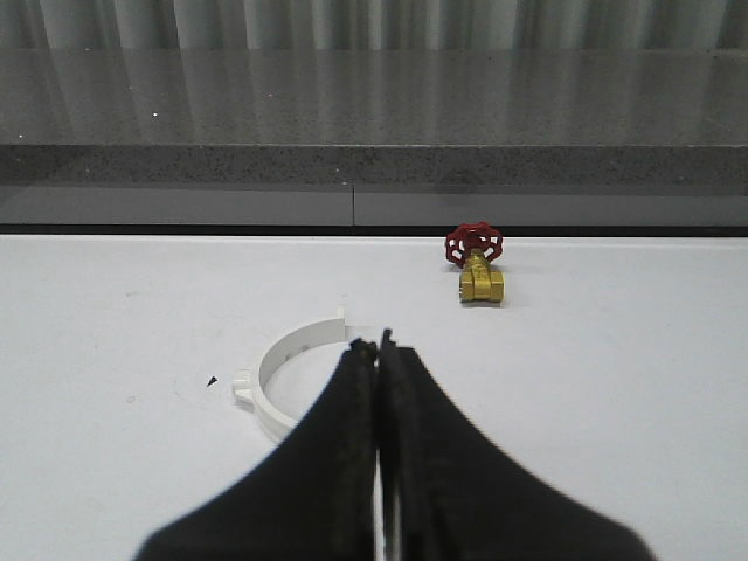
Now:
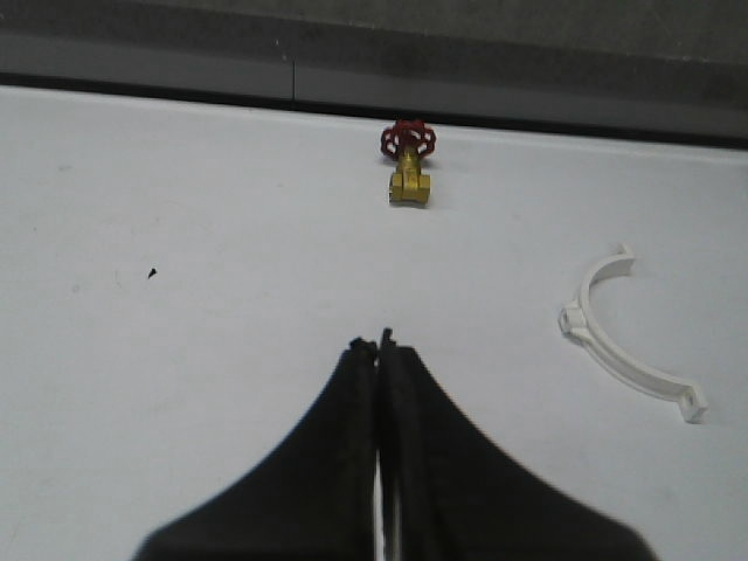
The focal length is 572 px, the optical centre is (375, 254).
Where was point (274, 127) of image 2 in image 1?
[336, 250]
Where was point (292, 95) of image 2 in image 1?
[353, 222]
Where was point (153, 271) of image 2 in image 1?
[213, 379]
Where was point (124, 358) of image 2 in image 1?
[176, 466]
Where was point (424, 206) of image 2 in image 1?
[499, 305]
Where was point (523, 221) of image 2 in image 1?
[613, 314]
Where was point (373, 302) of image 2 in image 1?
[455, 399]
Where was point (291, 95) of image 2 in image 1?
[351, 222]
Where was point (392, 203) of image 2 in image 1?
[463, 304]
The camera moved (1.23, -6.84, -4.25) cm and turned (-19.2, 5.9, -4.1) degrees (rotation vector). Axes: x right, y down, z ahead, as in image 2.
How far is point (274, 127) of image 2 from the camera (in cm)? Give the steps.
In image 1: (336, 250)
Lens distortion: small
With the camera's turn undone = (336, 250) rotated by (19.2, -5.9, 4.1) degrees = (279, 44)
Shift in y = 44 − 127 = -83 px
Pixels from centre = 44 − 254 = -210 px
Depth = (focal length × move down − pixels from centre × move ahead) / shift = (572 × (-6.84) − (-210) × (-4.25)) / (-83) = (-3912.48 − 892.5) / (-83) = -4804.98 / (-83) = 57.9 cm
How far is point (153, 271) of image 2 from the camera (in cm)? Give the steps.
In image 1: (213, 379)
Lens distortion: small
With the camera's turn undone = (213, 379) rotated by (19.2, -5.9, 4.1) degrees = (148, 172)
Shift in y = 172 − 271 = -99 px
Pixels from centre = 172 − 254 = -82 px
Depth = (focal length × move down − pixels from centre × move ahead) / shift = (572 × (-6.84) − (-82) × (-4.25)) / (-99) = (-3912.48 − 348.5) / (-99) = -4260.98 / (-99) = 43.0 cm
